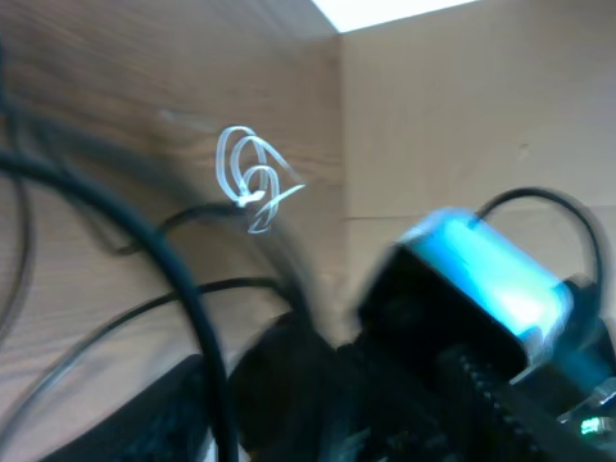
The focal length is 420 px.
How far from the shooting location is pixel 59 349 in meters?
0.325

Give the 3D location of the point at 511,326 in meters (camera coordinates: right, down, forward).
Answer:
(0.044, 0.021, 0.088)

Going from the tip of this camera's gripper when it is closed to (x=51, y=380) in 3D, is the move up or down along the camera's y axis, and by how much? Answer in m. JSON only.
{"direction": "down", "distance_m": 0.078}

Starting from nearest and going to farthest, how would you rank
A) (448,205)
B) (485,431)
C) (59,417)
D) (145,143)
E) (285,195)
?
1. (485,431)
2. (59,417)
3. (145,143)
4. (285,195)
5. (448,205)

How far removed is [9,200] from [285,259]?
402mm

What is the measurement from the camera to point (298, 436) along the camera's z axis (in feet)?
0.378

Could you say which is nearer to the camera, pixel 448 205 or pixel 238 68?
pixel 238 68

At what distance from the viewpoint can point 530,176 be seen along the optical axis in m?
0.748

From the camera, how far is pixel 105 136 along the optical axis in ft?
1.205

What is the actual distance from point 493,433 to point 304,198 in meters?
0.659

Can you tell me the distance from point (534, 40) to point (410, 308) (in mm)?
825

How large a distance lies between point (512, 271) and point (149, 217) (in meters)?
0.370

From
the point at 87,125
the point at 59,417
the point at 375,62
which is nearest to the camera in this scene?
the point at 59,417

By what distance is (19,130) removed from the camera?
30.4cm

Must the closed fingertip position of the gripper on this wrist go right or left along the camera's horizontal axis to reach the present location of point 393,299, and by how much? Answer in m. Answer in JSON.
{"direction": "right", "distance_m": 0.018}

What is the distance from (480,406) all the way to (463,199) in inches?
30.80

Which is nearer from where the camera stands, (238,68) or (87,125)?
(87,125)

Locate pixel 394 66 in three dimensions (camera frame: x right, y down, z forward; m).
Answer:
(0.180, -0.341, 0.852)

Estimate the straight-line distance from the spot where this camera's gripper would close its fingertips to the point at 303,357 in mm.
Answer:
39

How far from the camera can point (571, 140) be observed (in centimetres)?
71.6

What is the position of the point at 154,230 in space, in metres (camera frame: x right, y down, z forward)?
(-0.149, -0.001, 0.415)

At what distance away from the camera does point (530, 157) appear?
0.746m

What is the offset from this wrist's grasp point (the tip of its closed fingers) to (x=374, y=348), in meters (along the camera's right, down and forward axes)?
(0.014, 0.000, 0.024)

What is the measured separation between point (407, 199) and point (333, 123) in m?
0.219

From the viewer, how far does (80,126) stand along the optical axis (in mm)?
345

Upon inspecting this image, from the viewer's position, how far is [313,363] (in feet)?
0.434

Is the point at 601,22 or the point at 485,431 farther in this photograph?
the point at 601,22
